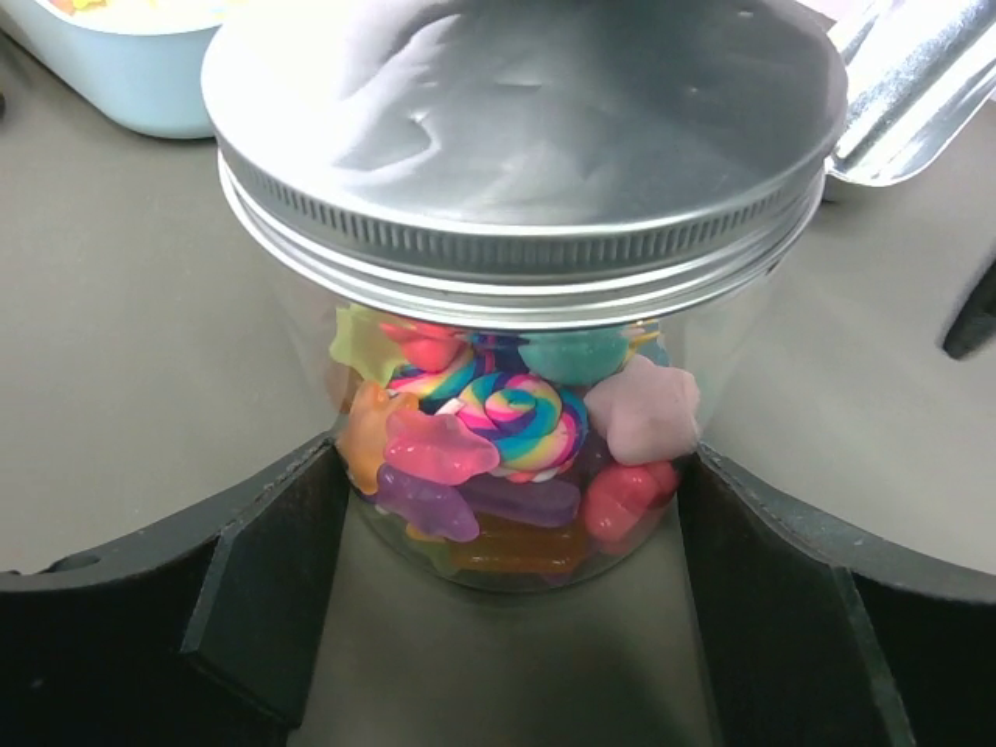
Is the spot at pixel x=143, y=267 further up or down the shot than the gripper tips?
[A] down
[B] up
B
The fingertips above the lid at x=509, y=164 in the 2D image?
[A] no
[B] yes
A
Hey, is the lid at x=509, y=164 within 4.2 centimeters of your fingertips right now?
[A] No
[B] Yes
A
